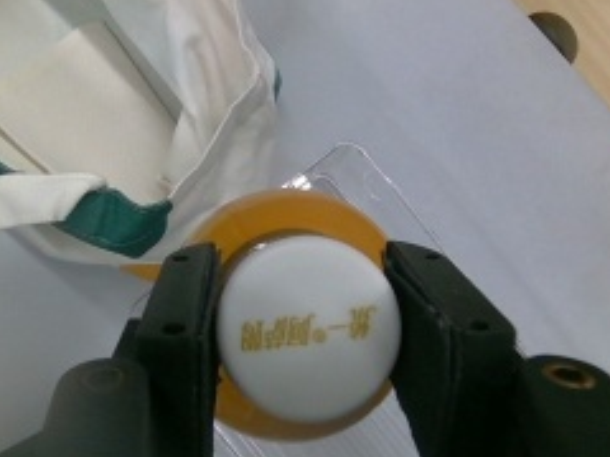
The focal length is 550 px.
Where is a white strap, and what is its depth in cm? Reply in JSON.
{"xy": [6, 201], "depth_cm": 24.1}
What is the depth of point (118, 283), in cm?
36.8
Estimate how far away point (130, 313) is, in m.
0.363
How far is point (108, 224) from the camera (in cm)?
25.5
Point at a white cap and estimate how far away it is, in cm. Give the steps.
Pixel: (308, 321)
Edge pixels: (308, 237), (308, 422)
Span in the image = 422 − 237 = 185 px
Real span ≈ 3.0 cm
Distance from the camera = focal length × real span ÷ span in the image = 550 × 3.0 ÷ 185 = 8.9 cm
